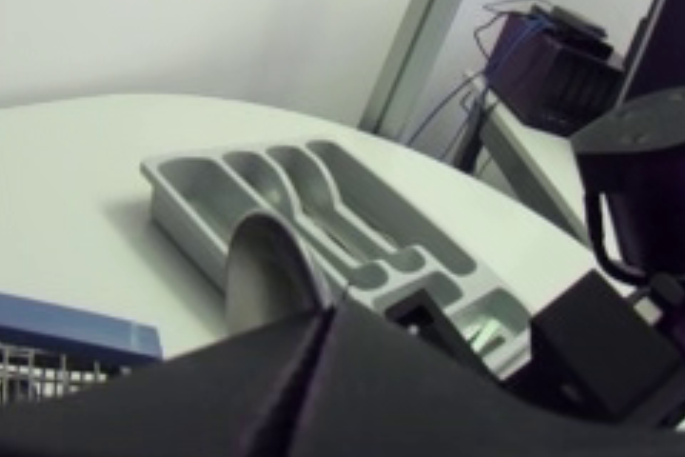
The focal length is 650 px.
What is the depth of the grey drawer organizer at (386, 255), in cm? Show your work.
Actual span ≈ 38.7 cm
Edges: (143, 172), (500, 283)
Apparent span = √((500 − 143)² + (283 − 172)²) = 374 px
Distance from the camera = focal length × actual span / apparent span = 650 × 38.7 / 374 = 67.3 cm
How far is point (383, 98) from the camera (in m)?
1.047
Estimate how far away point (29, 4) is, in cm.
68.0
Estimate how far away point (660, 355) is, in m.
0.159
